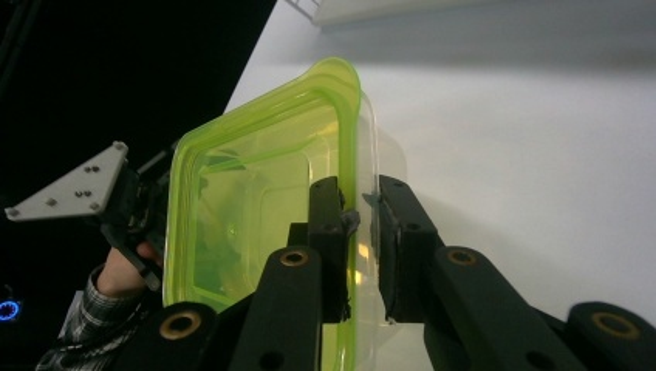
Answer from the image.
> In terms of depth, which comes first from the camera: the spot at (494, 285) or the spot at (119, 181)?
The spot at (494, 285).
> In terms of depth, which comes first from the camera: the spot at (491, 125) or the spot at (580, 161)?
The spot at (580, 161).
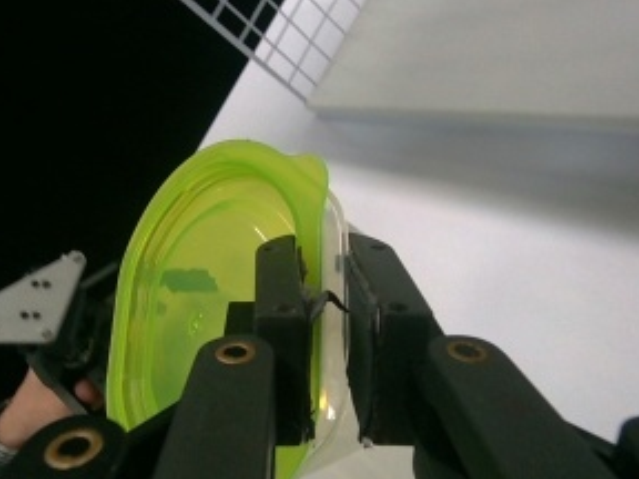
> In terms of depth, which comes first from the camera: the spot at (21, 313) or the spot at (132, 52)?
The spot at (21, 313).
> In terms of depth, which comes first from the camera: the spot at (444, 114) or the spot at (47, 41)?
The spot at (444, 114).
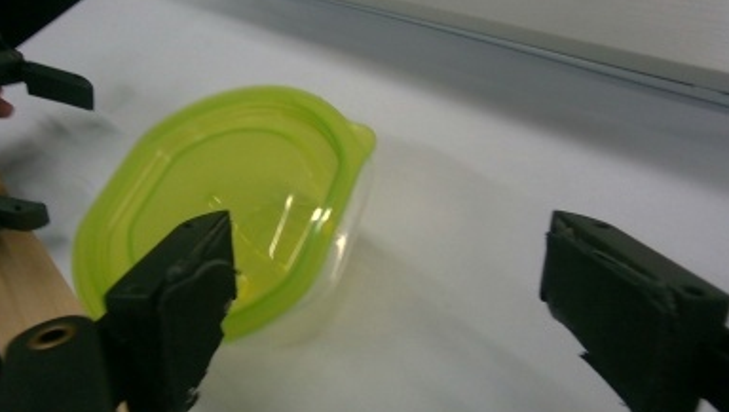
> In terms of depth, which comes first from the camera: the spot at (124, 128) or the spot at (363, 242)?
The spot at (363, 242).
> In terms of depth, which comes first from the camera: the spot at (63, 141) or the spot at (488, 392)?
The spot at (488, 392).
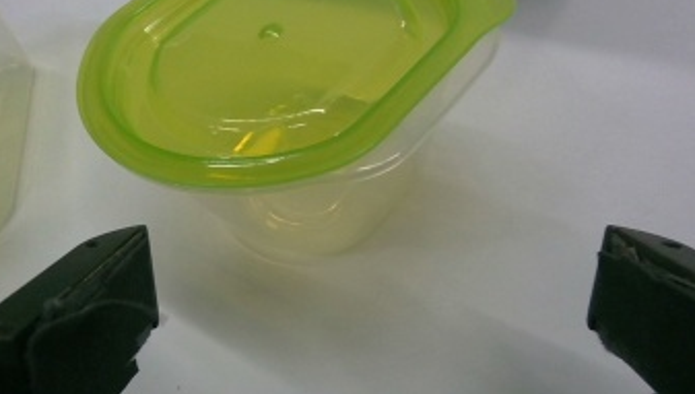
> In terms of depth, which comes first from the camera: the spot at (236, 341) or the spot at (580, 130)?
The spot at (236, 341).
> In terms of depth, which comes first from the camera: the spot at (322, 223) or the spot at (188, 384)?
The spot at (188, 384).
